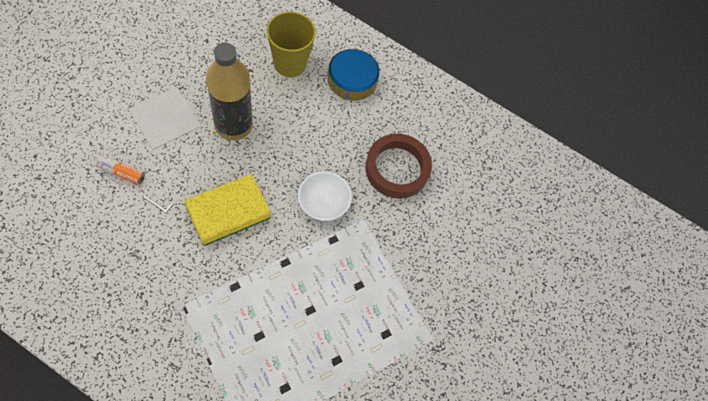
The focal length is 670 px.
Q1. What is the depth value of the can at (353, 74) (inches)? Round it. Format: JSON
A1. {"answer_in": 43}

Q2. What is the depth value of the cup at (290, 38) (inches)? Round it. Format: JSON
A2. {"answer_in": 44}

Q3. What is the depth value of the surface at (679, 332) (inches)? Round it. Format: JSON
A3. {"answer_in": 40}

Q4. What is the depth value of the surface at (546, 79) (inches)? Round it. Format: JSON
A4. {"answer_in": 81}

